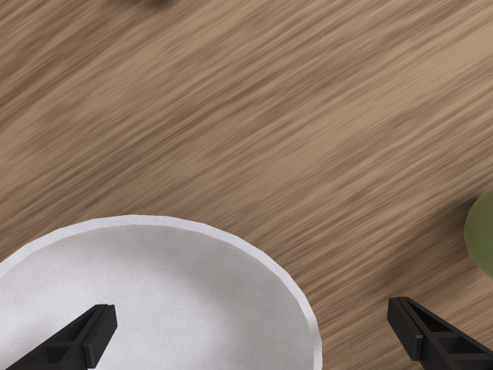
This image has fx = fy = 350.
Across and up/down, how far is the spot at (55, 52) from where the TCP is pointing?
It needs 6.0 centimeters to the left and 7.3 centimeters up.
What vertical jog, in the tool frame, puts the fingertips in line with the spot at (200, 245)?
About 1.0 centimeters up.
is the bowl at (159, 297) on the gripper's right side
nope
